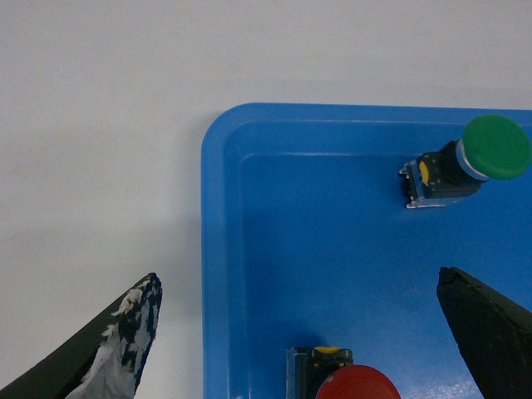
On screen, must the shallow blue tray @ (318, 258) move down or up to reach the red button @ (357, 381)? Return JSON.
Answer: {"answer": "down"}
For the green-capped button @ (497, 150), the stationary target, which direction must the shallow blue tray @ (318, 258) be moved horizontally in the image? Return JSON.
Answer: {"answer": "right"}
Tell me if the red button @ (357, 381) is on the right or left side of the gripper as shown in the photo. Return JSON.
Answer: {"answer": "right"}
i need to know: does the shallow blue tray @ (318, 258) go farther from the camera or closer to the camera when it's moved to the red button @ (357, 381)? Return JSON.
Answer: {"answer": "closer"}
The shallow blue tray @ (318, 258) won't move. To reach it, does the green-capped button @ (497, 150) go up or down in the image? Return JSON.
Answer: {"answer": "down"}
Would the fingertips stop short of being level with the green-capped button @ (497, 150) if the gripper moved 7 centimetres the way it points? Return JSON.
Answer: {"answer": true}
